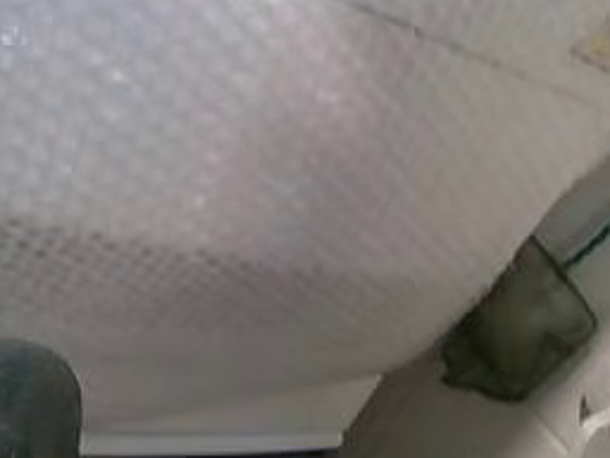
Question: Which is at a greater distance from the camera, point (117, 335) or point (239, 435)? Use a full sentence.
Answer: Of point (117, 335) and point (239, 435), the one farther from the camera is point (239, 435).

Question: Relative to the camera, is point (272, 263) nearer than point (596, 239)? True or false?
Answer: true

Question: What's the as-the-crow-flies distance from point (499, 349) to point (296, 335)? Use a full sentence.
Answer: The Euclidean distance from point (499, 349) to point (296, 335) measures 0.231 m.

Question: Compared with point (575, 444), is point (296, 335) closer to the camera? True or false?
Answer: true

Question: If you measured straight from point (596, 239) to point (272, 263) with a ruler, what would you get? Use a full sentence.
Answer: The distance of point (596, 239) from point (272, 263) is about 0.289 m.

Question: What is the depth value of point (499, 349)? Use a full sentence.
Answer: Point (499, 349) is at a depth of 0.613 m.

